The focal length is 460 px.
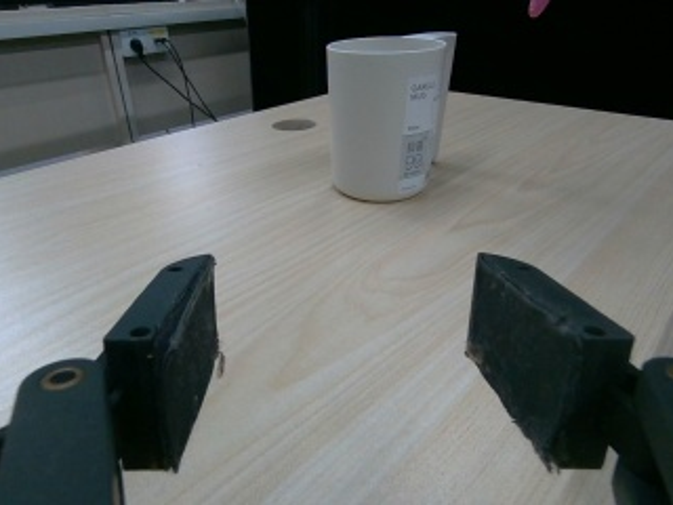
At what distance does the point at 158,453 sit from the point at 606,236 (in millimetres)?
279

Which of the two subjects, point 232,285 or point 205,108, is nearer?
point 232,285

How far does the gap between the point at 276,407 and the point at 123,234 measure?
0.172 metres

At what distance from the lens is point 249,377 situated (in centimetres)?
17.6

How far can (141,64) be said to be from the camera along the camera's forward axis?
1.467 m

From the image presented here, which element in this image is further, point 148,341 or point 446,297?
point 446,297

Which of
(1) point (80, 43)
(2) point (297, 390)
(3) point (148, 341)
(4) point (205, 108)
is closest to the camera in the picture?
(3) point (148, 341)

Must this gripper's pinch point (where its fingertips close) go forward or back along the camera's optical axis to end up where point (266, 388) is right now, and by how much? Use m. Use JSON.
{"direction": "forward", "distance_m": 0.057}

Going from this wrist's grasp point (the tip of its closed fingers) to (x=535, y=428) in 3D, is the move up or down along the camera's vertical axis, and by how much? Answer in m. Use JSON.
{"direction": "down", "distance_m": 0.023}

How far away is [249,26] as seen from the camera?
133.2cm

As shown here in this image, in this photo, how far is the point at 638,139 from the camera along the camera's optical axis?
1.419ft

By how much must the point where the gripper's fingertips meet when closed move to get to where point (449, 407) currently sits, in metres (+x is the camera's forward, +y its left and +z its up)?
(0.051, -0.038, -0.048)

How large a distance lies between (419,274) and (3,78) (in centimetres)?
145.1

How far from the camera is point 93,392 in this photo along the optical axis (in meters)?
0.060

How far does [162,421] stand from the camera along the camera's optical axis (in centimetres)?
6.8

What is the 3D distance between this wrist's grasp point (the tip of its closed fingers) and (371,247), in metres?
0.151

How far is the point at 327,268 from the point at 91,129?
148.5 cm

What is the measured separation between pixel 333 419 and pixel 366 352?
37 mm

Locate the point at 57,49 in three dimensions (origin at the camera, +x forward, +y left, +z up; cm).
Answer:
(127.8, 81.7, 59.5)

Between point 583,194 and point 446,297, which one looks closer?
point 446,297

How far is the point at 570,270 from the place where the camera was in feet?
0.796

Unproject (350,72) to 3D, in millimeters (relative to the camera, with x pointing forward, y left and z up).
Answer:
(274, -8, 108)

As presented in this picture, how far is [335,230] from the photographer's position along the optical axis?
280 mm

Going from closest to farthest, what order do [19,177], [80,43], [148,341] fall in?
[148,341], [19,177], [80,43]

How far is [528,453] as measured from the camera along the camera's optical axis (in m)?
0.149

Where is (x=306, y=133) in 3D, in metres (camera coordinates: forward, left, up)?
(0.464, 0.032, 0.121)

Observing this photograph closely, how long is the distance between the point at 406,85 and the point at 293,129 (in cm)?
22.3
